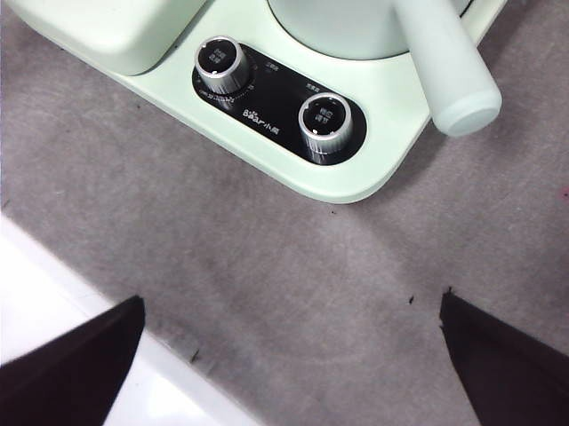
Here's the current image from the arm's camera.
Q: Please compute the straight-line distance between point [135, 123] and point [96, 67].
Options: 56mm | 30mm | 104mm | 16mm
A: 56mm
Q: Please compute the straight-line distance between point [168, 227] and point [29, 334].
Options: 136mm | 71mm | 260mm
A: 136mm
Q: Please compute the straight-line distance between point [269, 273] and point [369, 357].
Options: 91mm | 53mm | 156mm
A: 91mm
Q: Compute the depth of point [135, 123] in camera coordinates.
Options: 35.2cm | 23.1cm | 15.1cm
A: 35.2cm
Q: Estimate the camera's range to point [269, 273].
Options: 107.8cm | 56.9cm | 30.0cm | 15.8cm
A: 30.0cm
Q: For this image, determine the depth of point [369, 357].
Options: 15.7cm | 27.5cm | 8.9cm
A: 27.5cm
